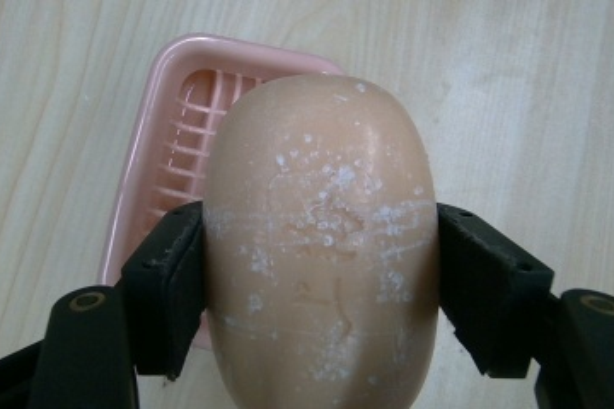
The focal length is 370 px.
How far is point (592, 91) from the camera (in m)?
0.18
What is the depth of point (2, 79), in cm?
18.4
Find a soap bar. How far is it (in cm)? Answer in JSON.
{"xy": [321, 220], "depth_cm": 7.2}
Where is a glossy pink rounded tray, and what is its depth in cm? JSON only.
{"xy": [208, 69], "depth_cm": 16.0}
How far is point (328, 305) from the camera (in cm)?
7.1
